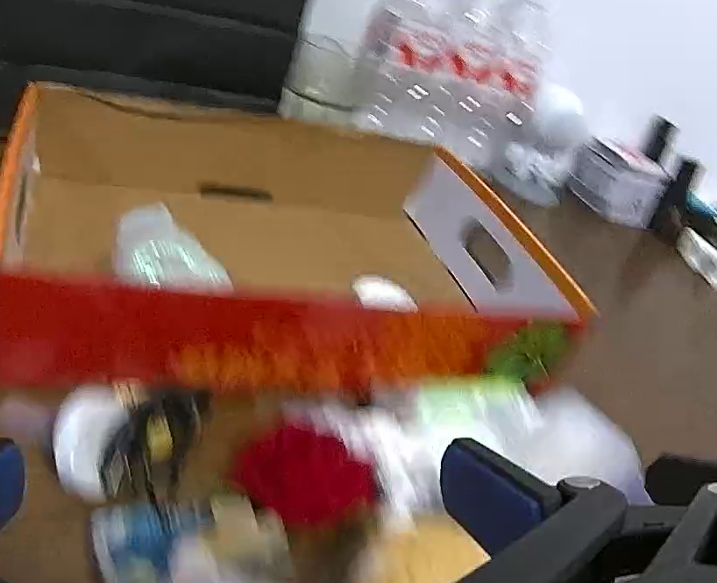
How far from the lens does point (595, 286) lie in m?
0.604

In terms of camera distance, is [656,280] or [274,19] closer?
[274,19]

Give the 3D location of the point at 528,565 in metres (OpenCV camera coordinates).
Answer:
(0.023, 0.034, 0.077)

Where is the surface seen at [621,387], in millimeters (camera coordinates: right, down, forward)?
(201, 71, 464)

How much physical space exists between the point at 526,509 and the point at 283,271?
0.344 meters

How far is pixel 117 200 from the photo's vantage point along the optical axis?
440 millimetres

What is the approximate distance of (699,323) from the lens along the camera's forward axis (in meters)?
0.626

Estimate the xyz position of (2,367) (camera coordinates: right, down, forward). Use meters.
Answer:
(-0.159, 0.035, 0.263)

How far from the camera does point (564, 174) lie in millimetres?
844

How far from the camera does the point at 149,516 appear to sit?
0.228 metres

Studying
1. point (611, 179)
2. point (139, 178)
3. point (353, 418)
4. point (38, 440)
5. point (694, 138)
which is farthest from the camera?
point (694, 138)

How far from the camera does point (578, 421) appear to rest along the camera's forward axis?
33.0 cm

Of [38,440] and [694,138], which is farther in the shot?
[694,138]

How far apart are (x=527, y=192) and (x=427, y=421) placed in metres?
0.510

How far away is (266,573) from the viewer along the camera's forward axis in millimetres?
207

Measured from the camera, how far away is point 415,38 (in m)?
0.605

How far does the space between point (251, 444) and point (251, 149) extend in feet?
0.906

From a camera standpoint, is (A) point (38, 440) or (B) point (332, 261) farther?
(B) point (332, 261)

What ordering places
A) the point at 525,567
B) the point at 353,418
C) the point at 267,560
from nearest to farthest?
the point at 525,567 < the point at 267,560 < the point at 353,418

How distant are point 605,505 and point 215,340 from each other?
220 mm

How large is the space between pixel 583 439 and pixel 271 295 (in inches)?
6.93

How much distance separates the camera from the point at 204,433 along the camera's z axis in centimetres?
29.5

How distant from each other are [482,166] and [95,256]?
500mm
